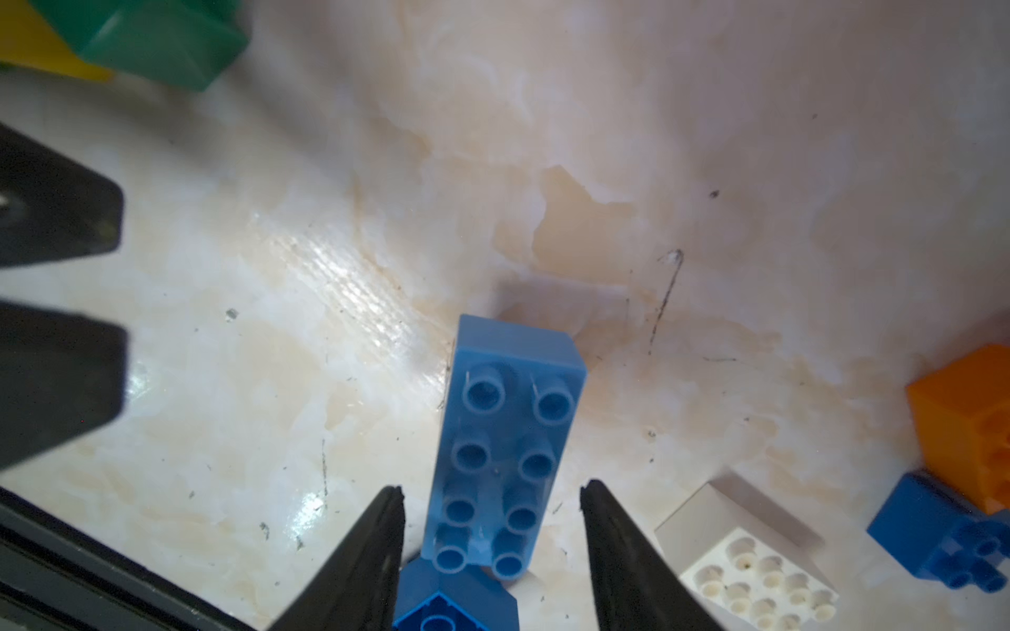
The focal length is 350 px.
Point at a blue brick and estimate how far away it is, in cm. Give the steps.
Position in the image: (517, 379)
Edges: (440, 440), (559, 462)
Apparent size = √((559 − 440)² + (462 − 440)²) = 121 px
Real size ≈ 3.0 cm
Depth = focal length × real size ÷ apparent size = 350 × 3.0 ÷ 121 = 8.7 cm
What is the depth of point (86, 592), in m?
0.149
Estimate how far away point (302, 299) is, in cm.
11.3
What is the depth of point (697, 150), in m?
0.105
